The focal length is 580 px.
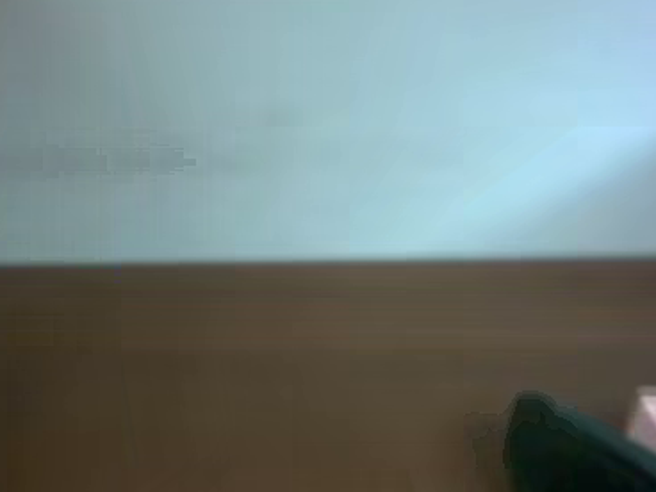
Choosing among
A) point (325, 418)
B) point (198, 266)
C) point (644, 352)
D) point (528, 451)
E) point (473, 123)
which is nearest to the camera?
point (528, 451)

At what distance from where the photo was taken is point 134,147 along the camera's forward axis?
1.934 feet

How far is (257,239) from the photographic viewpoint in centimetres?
64.9

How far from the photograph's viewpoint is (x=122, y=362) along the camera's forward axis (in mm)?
515

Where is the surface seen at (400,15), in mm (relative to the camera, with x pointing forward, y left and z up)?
(546, -66, 215)

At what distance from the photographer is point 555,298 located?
0.61m

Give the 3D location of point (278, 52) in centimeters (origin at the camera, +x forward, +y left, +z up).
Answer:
(55.5, 4.8, 18.8)

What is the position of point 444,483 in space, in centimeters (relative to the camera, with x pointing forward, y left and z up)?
(42.0, -7.8, -16.3)

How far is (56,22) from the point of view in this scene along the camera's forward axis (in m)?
0.53

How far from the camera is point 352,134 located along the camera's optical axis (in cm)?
59.9

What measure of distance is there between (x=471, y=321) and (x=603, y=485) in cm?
50.6

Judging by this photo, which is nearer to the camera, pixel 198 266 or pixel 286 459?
pixel 286 459

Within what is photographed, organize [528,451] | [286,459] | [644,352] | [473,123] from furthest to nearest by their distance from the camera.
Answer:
[473,123] → [644,352] → [286,459] → [528,451]

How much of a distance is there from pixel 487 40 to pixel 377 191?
0.591 feet

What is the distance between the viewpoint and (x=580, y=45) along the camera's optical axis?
56.8cm

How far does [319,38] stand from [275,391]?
328 millimetres

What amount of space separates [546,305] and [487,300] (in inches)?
2.09

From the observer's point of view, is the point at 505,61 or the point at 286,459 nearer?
the point at 286,459

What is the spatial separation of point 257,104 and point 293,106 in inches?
1.42

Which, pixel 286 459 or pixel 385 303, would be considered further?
pixel 385 303

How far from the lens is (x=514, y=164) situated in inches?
24.52

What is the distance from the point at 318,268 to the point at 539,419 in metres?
0.56

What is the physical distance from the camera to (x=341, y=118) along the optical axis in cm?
59.0
